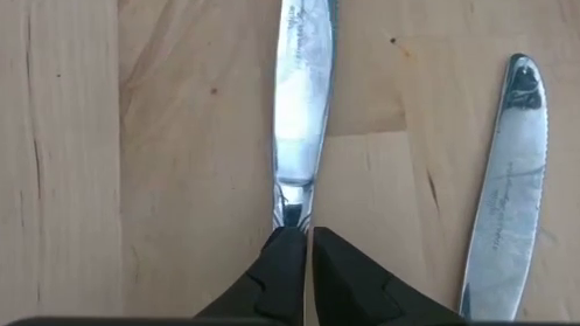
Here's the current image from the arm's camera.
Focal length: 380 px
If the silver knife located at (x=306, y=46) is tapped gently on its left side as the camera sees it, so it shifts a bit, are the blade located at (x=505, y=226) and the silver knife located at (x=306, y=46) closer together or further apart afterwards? closer together
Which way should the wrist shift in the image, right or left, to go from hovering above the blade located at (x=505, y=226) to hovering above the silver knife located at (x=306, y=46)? left
